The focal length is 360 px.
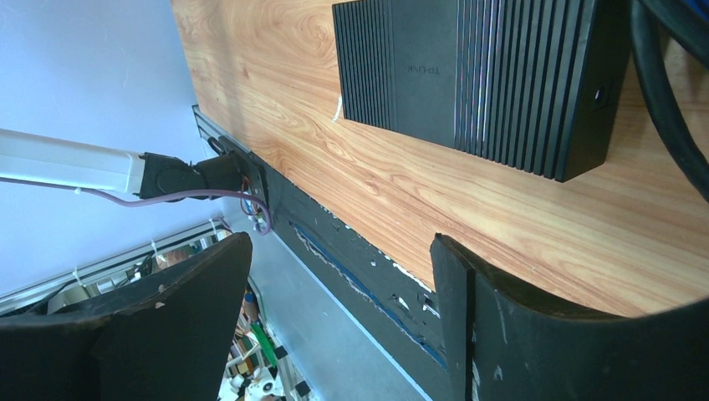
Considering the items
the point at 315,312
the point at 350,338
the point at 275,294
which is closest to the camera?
the point at 350,338

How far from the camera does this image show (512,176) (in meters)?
0.170

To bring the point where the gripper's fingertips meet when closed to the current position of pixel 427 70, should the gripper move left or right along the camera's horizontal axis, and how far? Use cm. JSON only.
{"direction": "right", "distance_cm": 4.0}

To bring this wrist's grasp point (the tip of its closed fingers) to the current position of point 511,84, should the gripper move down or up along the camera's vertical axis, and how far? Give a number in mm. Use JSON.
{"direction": "up", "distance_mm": 58}

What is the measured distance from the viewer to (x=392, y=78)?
0.177 meters

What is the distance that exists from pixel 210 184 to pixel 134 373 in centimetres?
49.4

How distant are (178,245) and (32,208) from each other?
28.3cm

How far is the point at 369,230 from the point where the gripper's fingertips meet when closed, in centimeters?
15.9

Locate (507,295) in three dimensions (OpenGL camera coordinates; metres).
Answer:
(0.036, -0.022, -0.082)

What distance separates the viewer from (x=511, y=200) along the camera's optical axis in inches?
6.90

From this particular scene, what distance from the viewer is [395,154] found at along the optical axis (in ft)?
0.789

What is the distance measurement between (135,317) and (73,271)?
2.940 feet

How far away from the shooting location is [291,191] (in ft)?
1.445

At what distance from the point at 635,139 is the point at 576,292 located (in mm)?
74

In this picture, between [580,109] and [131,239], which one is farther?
[131,239]

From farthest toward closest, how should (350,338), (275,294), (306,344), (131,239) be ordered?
(131,239) > (275,294) > (306,344) > (350,338)

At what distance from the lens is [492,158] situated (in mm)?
144

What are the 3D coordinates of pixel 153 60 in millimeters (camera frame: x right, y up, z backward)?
(-389, 272, -701)

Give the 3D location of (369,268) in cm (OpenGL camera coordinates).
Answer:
(1.7, -6.5, -33.1)

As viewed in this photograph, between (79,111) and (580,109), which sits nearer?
(580,109)

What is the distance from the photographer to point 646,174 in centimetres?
12.4

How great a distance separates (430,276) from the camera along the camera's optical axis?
0.832ft

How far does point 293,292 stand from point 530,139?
0.515 meters

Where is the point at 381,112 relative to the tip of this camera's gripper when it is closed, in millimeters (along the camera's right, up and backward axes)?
(23, 65, -45)

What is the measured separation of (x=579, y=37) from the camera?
0.105m

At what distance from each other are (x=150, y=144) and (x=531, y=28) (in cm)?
80.9

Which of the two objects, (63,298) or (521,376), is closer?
(521,376)
